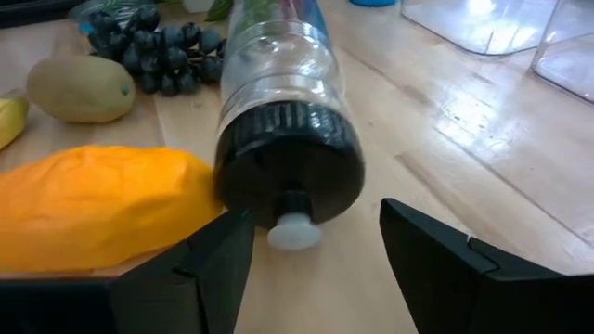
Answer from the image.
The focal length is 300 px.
the kiwi at column 81, row 89 vertical offset from gripper line, tool frame (centimeters): up: 3.4
axial distance tip to the kiwi at column 81, row 89 (centimeters): 11.0
L/R of the kiwi at column 81, row 89 w.r.t. gripper: left
remaining stroke from the jaw tips to the elongated orange vegetable at column 102, row 204 (centimeters): 0.7
the banana at column 15, row 109 offset from fingertips (centimeters): left: 20.8, then up: 2.0, then forward: 11.6
finger alignment to the elongated orange vegetable at column 102, row 204 (centimeters): left: 8.5, then up: 0.2
